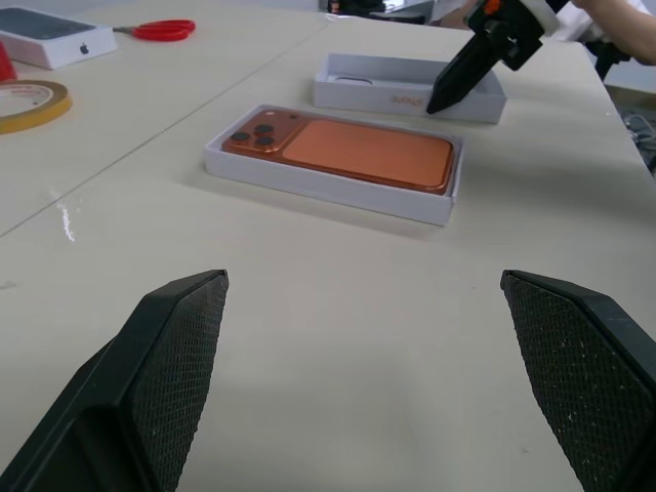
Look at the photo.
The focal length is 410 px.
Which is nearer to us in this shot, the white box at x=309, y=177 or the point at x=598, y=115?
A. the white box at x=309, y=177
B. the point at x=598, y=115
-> A
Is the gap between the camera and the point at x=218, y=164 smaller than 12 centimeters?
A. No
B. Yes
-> A
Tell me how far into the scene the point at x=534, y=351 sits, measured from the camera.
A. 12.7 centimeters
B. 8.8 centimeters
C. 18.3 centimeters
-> B
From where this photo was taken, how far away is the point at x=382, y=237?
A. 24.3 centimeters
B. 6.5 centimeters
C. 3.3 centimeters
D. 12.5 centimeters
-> A
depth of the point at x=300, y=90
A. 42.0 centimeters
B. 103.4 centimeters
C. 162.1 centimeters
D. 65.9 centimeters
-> A
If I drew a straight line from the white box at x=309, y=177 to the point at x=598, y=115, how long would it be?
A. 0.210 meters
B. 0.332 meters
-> B
